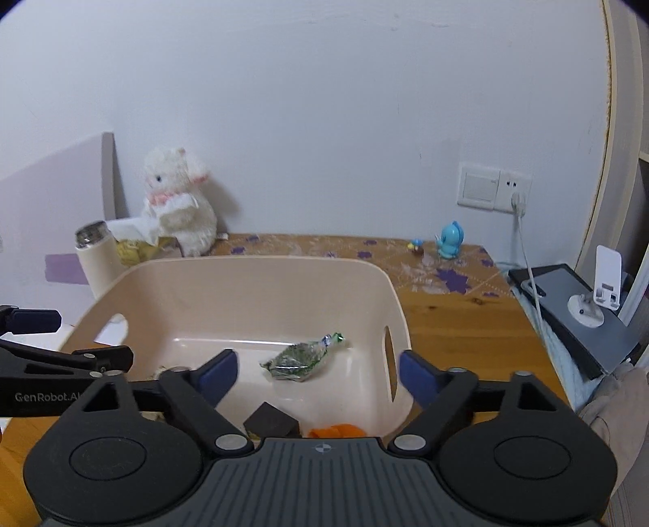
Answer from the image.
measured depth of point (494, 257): 0.633 m.
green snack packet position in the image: (300, 358)
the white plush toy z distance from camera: 0.510 m.
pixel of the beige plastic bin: (251, 275)
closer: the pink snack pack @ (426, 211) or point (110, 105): Pink snack pack not visible.
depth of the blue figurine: 0.545 m.
